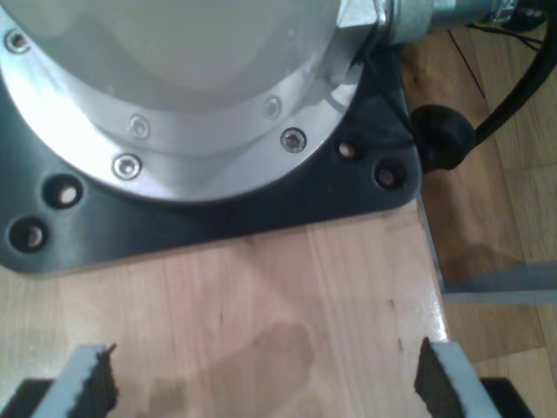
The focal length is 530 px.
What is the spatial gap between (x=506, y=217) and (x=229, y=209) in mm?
1053

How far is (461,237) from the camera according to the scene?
3.553ft

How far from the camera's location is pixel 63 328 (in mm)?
175

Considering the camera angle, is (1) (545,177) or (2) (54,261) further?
(1) (545,177)

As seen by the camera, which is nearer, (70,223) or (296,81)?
(296,81)

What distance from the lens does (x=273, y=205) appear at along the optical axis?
0.168 metres

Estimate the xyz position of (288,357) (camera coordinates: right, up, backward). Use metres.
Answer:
(0.003, -0.050, -0.184)

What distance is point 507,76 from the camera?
1154mm

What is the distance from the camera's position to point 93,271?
179 mm

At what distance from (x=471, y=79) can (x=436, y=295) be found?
41.83 inches

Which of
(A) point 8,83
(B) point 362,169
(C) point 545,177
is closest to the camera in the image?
(A) point 8,83

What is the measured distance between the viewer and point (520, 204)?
1109 millimetres

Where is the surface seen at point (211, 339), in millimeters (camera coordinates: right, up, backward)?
(-23, -43, -181)

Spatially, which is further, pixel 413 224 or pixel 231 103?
pixel 413 224

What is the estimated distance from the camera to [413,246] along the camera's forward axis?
19.5cm

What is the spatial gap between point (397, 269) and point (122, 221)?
9.7cm

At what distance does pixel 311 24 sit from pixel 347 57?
4.6 cm

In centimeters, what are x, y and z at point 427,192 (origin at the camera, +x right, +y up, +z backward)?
(30.2, 4.3, -108.6)

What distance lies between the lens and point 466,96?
44.82 inches

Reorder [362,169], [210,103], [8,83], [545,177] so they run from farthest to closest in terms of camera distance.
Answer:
[545,177]
[362,169]
[8,83]
[210,103]

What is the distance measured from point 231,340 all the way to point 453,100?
1.065 meters

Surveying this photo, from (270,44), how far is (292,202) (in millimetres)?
89

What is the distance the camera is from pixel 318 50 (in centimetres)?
9.8
